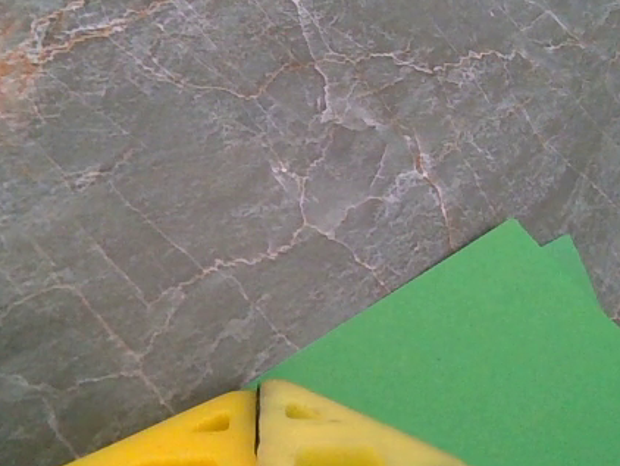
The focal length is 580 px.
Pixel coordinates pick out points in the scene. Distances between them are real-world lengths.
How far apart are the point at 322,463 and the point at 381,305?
0.04 meters

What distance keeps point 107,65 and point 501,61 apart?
9.8cm

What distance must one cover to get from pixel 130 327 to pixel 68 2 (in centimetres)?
5.8

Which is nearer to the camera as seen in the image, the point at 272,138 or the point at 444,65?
the point at 272,138

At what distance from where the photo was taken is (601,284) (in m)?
0.15

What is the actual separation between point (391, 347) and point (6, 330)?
0.220ft

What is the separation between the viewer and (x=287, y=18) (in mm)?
120

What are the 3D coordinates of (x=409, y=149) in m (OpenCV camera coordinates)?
(0.021, -0.018, 0.127)

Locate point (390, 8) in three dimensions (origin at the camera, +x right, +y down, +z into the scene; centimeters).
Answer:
(1.9, -5.2, 13.4)

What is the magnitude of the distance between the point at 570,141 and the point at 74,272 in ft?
0.41

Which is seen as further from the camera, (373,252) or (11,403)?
(373,252)

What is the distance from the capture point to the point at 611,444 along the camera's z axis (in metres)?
0.13

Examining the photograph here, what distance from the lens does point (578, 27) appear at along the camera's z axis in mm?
166

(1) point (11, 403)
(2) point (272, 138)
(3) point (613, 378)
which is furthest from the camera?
(3) point (613, 378)

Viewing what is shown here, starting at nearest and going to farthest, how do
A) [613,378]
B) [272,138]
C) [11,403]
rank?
[11,403]
[272,138]
[613,378]

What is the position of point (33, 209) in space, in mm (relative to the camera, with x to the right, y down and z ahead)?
(-44, -4, 88)

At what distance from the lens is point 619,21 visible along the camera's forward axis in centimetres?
17.6

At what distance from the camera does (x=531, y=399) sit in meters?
0.12

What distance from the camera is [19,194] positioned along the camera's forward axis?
88mm

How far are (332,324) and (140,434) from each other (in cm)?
4.4

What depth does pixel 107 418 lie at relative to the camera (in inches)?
3.44

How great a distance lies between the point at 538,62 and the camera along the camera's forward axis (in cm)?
15.4

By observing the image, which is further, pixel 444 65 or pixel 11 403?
pixel 444 65
